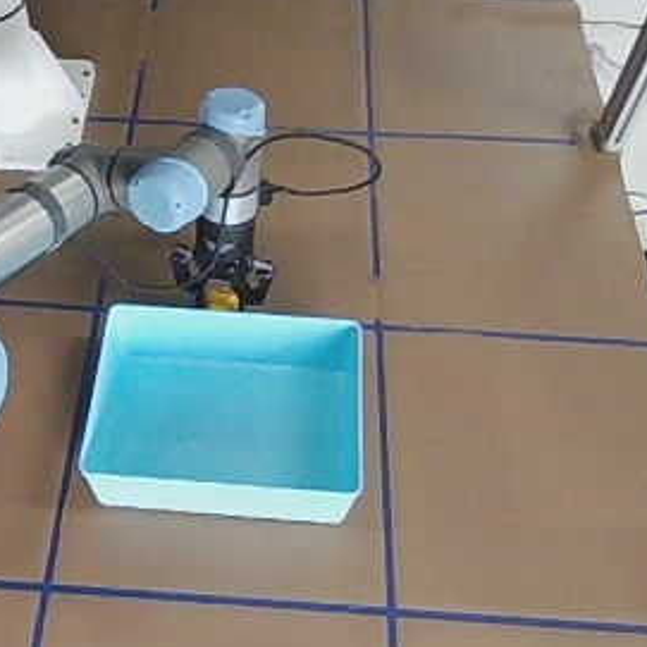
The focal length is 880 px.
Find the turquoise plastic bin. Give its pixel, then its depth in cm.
(237, 414), 114.9 cm
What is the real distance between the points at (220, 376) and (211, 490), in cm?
21.3
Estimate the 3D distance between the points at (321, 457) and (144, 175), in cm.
42.7
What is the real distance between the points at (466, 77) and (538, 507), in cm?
82.2
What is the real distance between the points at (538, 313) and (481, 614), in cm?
45.8
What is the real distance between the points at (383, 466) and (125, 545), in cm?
33.7
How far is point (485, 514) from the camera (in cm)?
107.7
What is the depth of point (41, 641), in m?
0.986
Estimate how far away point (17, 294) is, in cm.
126.9
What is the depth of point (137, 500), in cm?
106.5
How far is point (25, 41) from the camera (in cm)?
133.7
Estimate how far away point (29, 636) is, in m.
0.990
